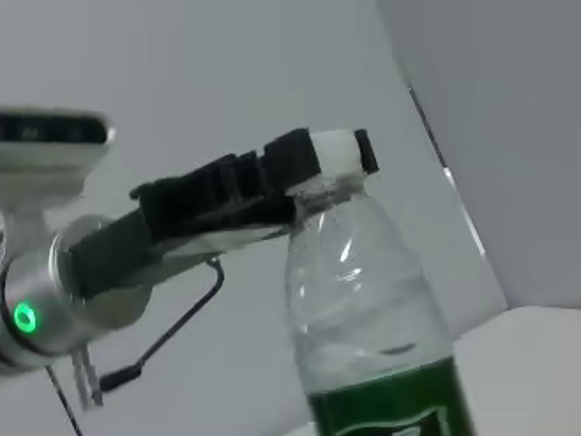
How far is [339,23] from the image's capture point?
0.958 m

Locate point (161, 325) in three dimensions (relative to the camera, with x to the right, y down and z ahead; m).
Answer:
(-0.109, 0.091, 0.904)

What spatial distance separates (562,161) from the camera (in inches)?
33.61

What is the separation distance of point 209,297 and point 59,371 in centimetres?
13.7

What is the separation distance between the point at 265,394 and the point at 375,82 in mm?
296

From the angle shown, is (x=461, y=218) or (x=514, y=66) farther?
(x=461, y=218)

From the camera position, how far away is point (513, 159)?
35.68 inches

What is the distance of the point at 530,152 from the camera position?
0.882 metres

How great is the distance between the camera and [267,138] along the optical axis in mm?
935

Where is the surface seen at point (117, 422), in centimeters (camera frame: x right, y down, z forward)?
(-14.3, 16.9, 89.1)

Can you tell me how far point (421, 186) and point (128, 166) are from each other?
0.903 ft

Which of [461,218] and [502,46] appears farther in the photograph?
[461,218]

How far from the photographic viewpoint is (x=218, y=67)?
36.10 inches

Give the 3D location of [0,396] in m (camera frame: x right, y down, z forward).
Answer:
(-0.230, 0.142, 0.856)

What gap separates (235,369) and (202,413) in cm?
4.6

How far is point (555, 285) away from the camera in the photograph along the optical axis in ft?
3.081

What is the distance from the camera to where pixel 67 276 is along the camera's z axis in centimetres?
48.4

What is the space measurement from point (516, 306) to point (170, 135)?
363 mm

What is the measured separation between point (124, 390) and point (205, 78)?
10.73 inches

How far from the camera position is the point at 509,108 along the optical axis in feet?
2.884
